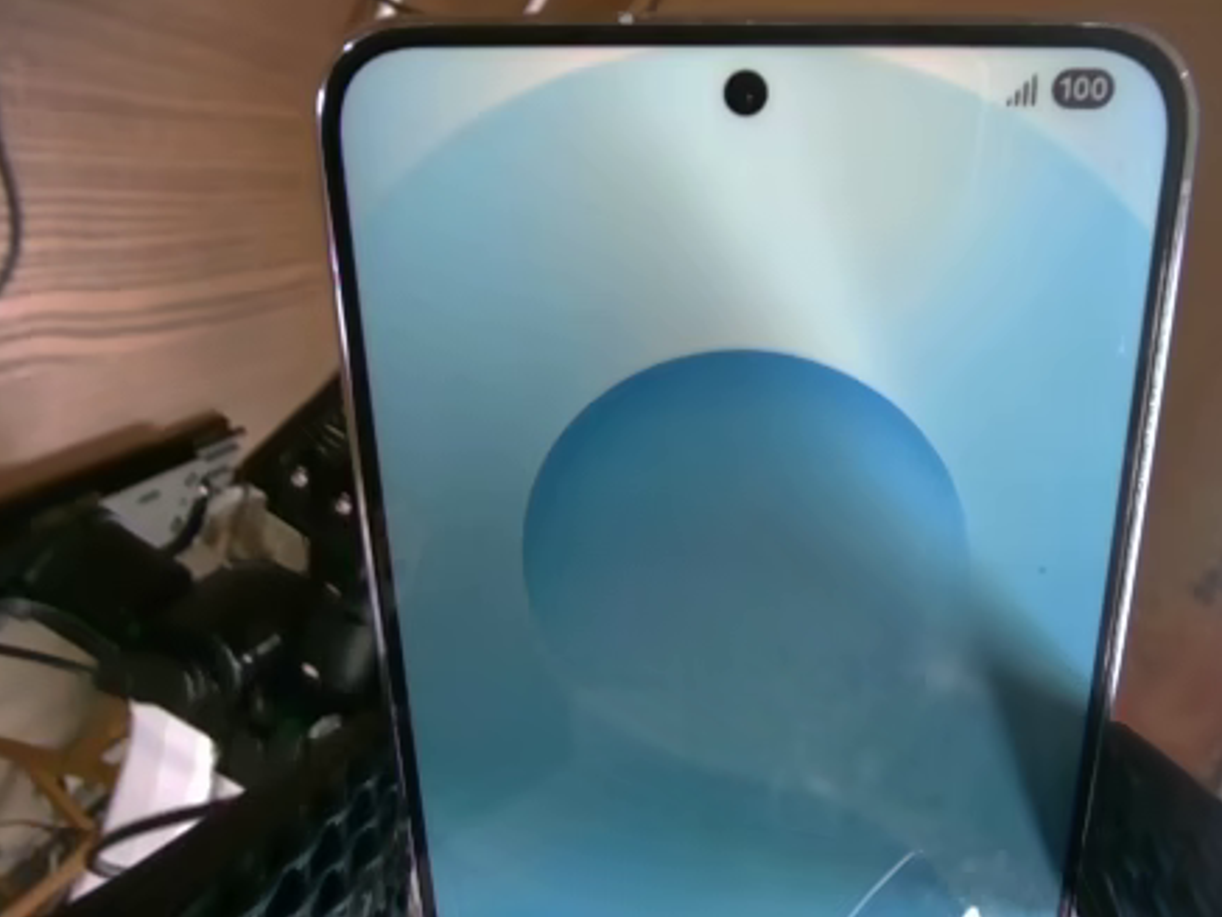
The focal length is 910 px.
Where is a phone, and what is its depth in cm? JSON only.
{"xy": [756, 258], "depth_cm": 7.5}
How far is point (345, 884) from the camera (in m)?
0.08
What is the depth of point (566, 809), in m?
0.09
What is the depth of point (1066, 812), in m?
0.09
